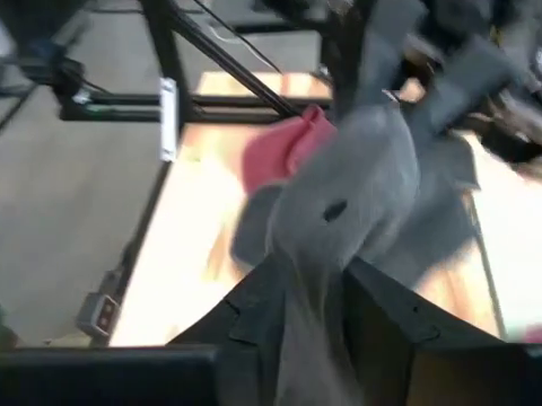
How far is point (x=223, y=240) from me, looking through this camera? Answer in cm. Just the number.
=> 59.8
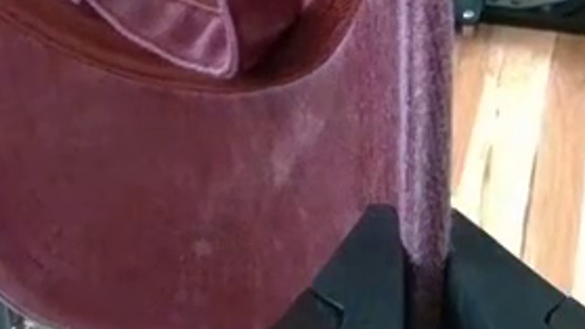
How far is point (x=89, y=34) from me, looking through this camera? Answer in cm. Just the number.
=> 18.1
